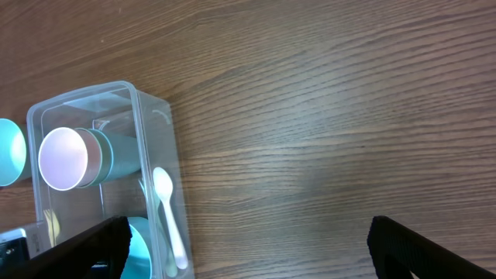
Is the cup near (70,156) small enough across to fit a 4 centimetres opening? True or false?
False
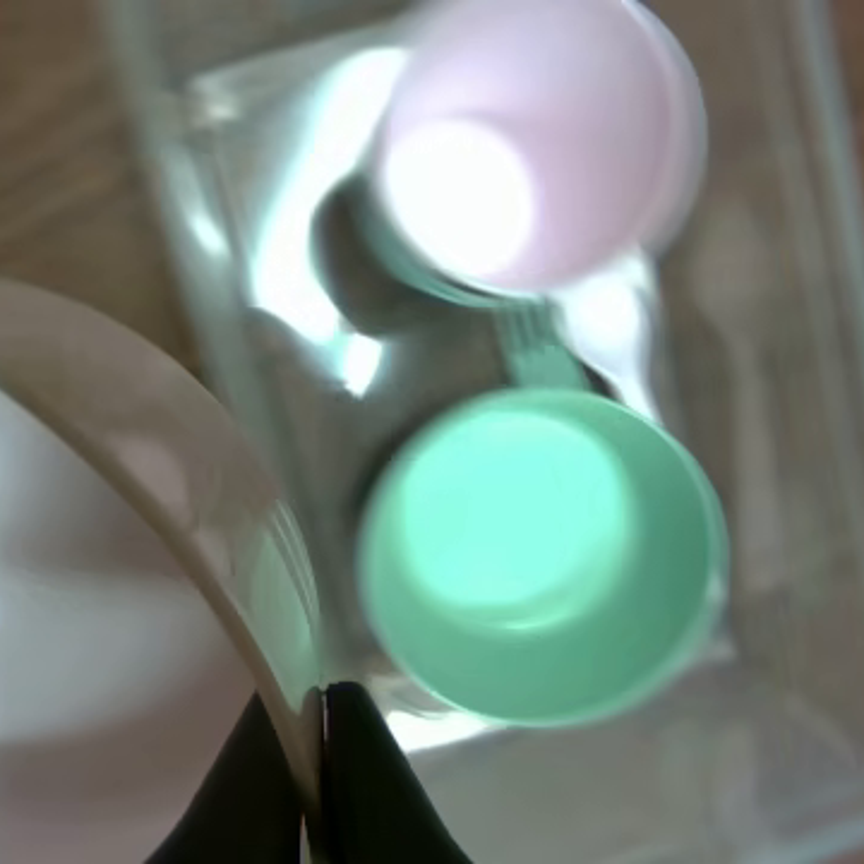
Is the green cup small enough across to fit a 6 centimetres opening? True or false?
False
